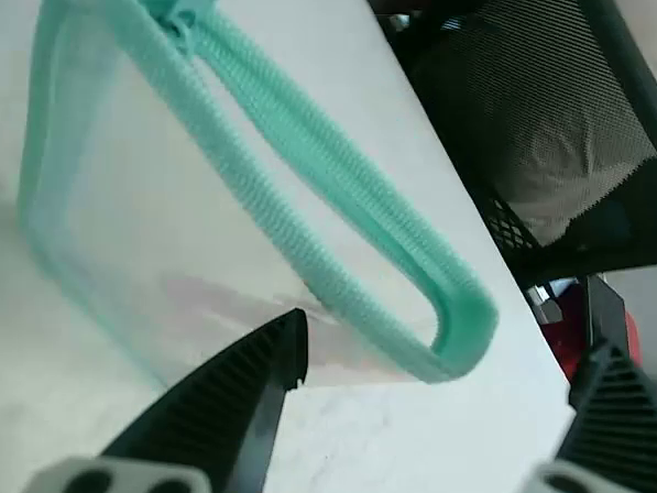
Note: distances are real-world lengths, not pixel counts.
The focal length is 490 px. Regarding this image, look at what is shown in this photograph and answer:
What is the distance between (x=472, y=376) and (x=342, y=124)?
0.848 ft

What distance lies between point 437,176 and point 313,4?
8.25 inches

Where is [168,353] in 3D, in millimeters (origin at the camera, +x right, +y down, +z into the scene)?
(-89, 60, 281)

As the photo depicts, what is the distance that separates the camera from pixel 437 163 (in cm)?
52.8

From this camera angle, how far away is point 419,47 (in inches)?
27.00

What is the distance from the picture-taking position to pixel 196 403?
0.307 ft

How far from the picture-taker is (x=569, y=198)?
25.12 inches

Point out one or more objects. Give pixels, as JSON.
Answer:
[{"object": "black mesh chair", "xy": [525, 124]}]

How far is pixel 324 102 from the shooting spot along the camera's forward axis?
1.463 feet

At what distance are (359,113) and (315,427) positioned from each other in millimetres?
286

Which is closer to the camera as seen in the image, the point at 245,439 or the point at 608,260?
the point at 245,439

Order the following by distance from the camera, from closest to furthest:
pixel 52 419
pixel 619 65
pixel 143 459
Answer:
pixel 143 459 < pixel 52 419 < pixel 619 65

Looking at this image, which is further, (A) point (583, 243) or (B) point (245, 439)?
(A) point (583, 243)

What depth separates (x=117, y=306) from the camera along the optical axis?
0.27 m

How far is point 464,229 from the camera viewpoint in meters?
0.52

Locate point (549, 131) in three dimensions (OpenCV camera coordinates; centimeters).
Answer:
(27.0, -14.0, 60.2)

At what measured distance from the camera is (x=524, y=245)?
0.72 metres
